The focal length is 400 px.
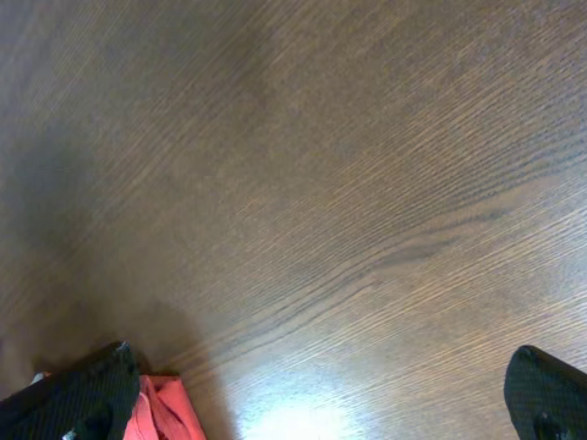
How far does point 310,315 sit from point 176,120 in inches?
7.38

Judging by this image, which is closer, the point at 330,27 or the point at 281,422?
the point at 330,27

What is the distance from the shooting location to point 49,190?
39.5 centimetres

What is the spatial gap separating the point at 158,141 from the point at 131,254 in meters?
0.115

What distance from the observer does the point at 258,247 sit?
0.321 meters

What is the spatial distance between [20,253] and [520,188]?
48.0 centimetres

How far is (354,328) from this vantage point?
1.009ft

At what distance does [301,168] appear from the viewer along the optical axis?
287mm

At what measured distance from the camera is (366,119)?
26.0 centimetres

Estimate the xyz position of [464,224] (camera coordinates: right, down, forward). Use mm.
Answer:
(112, 3, 253)

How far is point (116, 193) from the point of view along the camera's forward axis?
36.4 centimetres

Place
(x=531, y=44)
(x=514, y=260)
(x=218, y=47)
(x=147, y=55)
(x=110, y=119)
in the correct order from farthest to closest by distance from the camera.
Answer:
(x=110, y=119)
(x=147, y=55)
(x=218, y=47)
(x=514, y=260)
(x=531, y=44)

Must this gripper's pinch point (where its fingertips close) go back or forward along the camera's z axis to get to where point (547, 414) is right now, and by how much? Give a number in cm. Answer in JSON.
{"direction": "back", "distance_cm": 1.9}

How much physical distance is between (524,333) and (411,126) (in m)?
0.159

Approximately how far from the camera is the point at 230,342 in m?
0.361

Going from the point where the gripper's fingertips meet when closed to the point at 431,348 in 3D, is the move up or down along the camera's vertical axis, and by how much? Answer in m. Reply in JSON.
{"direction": "down", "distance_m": 0.061}

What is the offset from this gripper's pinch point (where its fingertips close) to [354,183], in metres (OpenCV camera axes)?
(0.036, -0.060, 0.180)

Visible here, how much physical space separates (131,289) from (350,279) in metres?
0.219

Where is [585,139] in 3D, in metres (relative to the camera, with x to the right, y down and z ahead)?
(0.167, -0.046, 0.214)

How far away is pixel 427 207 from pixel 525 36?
11.4 cm

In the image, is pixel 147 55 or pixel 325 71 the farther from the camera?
pixel 147 55

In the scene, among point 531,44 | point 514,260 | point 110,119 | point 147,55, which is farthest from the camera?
point 110,119

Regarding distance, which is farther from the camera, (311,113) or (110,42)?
(110,42)

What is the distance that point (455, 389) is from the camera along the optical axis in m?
0.288

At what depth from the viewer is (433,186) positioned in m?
0.254

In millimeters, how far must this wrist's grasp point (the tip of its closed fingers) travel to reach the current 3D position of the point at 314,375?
260

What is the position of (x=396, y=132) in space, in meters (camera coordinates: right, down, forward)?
(0.068, -0.057, 0.254)
